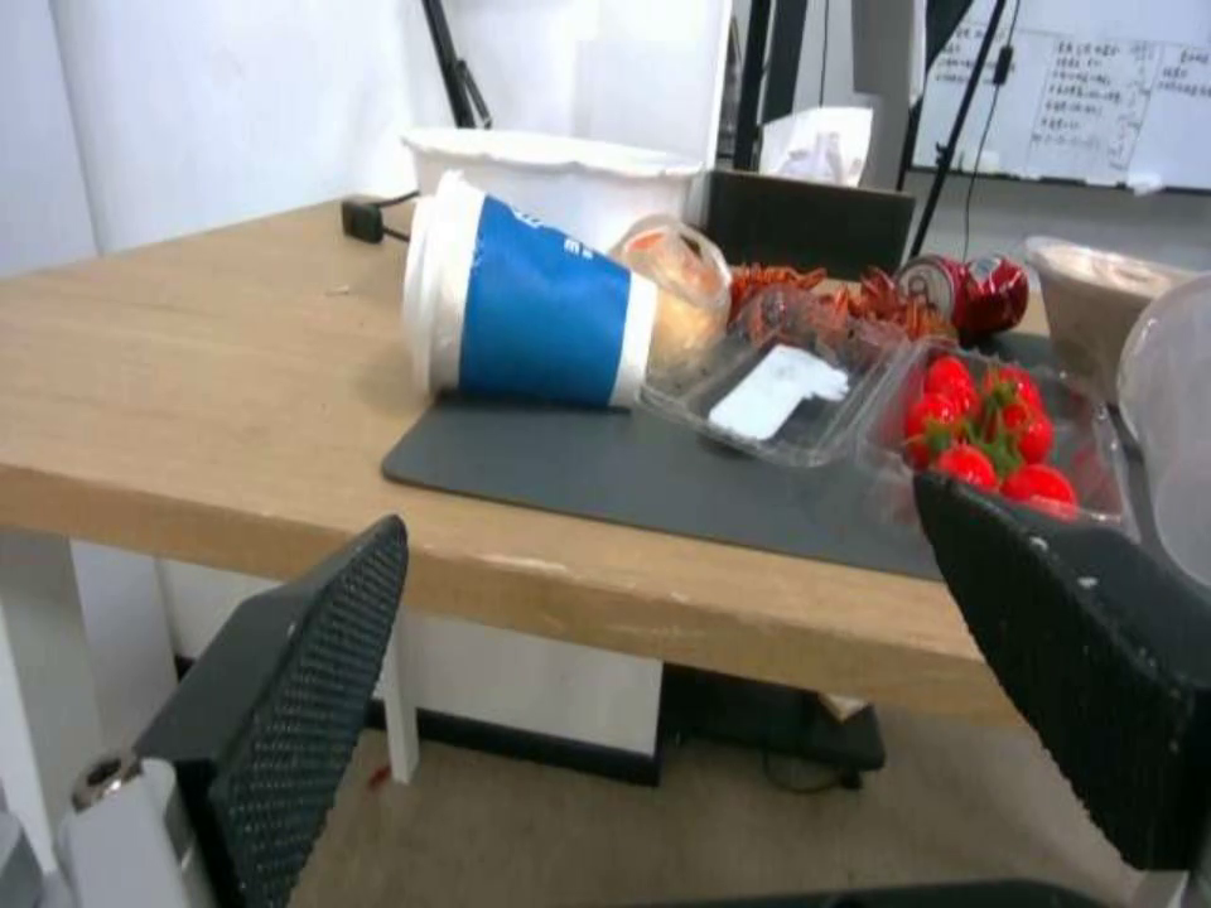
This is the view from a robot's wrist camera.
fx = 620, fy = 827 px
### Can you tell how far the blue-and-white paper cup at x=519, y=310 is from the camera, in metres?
0.288

